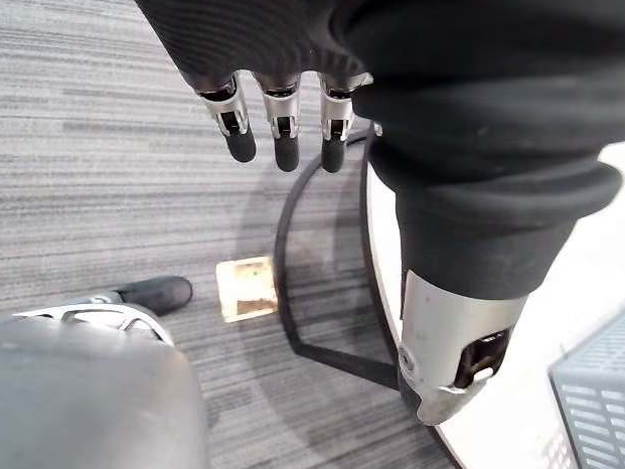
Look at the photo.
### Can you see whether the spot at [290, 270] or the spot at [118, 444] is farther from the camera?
The spot at [290, 270].

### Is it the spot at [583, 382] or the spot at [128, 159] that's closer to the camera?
The spot at [583, 382].

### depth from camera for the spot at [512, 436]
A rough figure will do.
28 cm.

